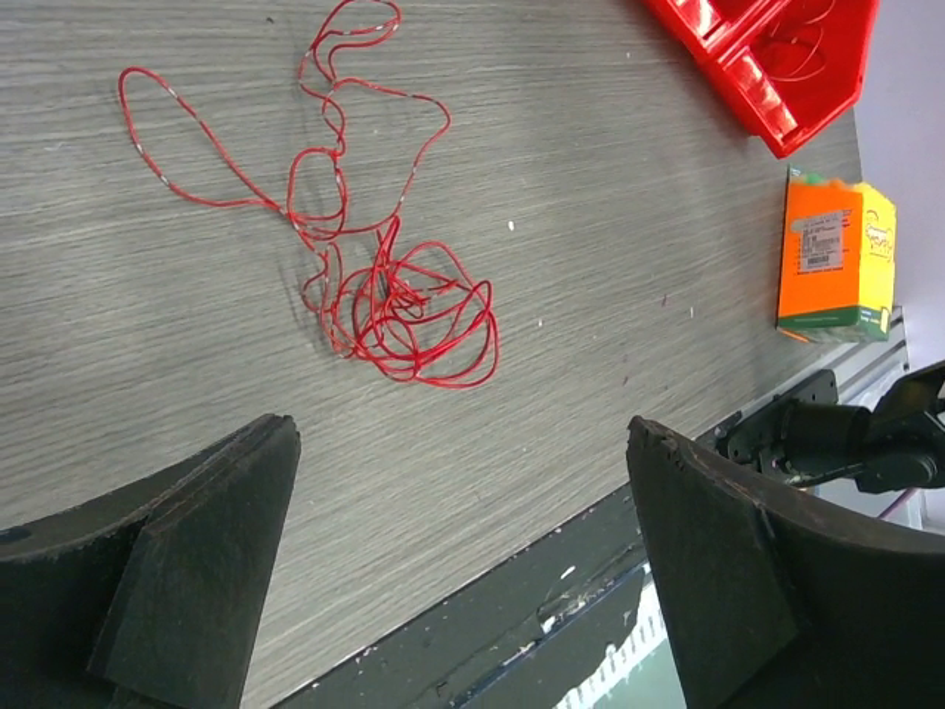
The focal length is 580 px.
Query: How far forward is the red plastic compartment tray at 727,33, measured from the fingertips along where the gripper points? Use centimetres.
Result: 34.8
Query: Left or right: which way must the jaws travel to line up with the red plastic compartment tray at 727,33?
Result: right
